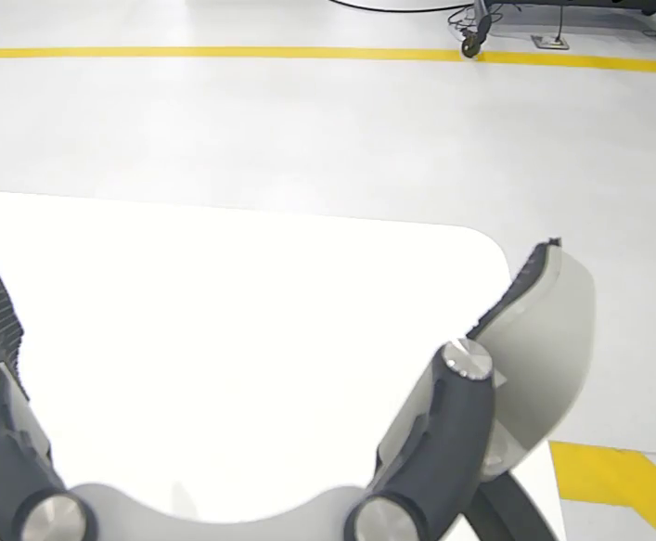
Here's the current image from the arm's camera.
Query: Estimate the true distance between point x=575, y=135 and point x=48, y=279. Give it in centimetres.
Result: 156.3 centimetres
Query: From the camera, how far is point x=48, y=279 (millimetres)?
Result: 320 millimetres
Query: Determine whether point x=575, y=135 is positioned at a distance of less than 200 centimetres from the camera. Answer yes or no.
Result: Yes
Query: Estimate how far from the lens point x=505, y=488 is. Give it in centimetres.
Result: 9.3 centimetres
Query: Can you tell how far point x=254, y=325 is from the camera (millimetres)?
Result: 313 millimetres
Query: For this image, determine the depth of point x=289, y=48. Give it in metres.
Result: 1.715 metres
